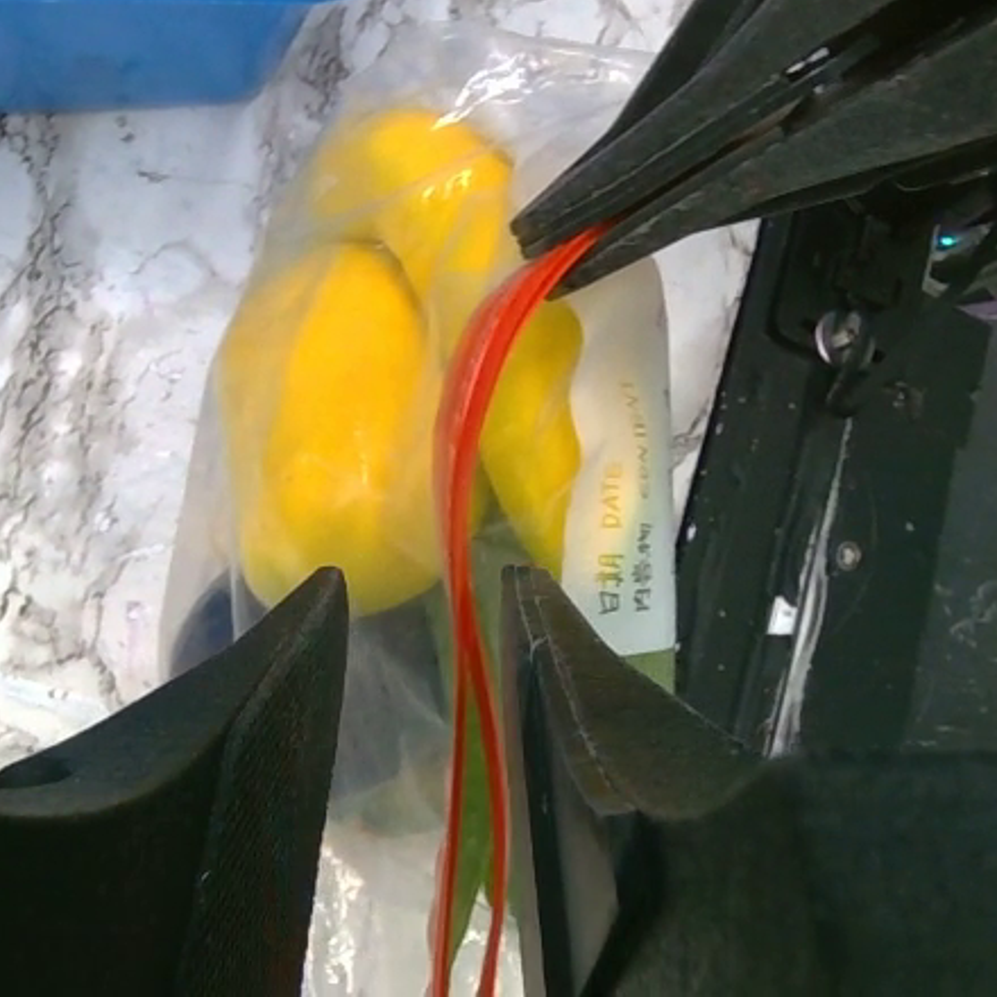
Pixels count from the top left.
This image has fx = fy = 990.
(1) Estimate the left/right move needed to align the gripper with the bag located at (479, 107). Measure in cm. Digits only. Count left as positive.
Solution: -1.0
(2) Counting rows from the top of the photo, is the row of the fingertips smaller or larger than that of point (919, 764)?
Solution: smaller
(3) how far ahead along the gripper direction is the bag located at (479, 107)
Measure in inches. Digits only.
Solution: 4.6
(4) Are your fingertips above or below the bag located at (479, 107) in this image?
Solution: below
